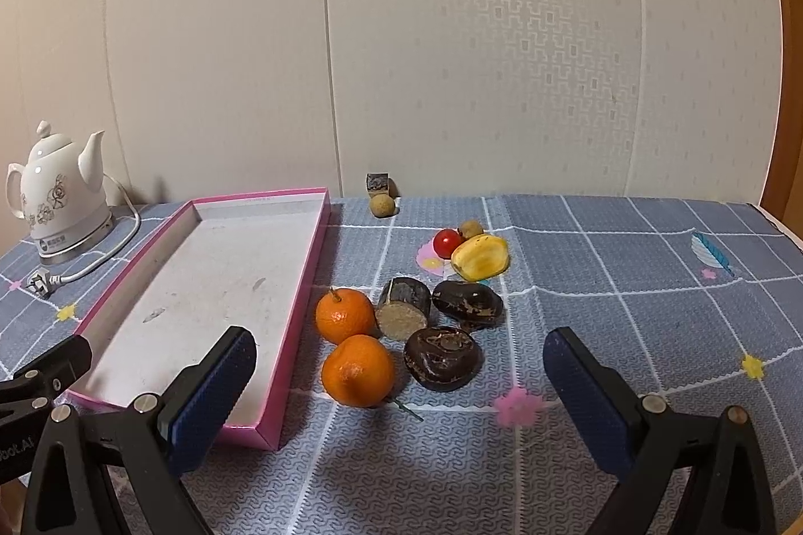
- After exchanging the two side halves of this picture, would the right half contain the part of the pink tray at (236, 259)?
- yes
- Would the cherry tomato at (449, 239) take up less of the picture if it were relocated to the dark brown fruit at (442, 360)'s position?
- no
